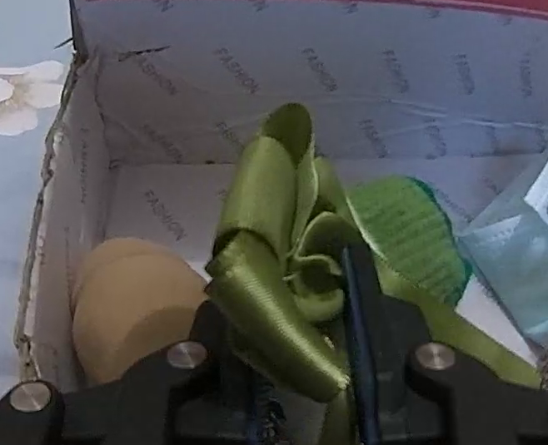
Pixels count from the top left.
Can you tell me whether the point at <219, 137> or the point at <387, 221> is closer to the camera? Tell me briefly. The point at <387, 221>, it seems.
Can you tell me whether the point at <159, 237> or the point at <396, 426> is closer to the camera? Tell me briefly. The point at <396, 426>, it seems.
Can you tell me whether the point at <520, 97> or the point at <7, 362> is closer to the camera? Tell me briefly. The point at <7, 362>, it seems.
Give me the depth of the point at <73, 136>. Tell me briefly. 13.4 centimeters from the camera.
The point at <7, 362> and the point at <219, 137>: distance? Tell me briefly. Roughly 10.6 centimeters in a straight line.
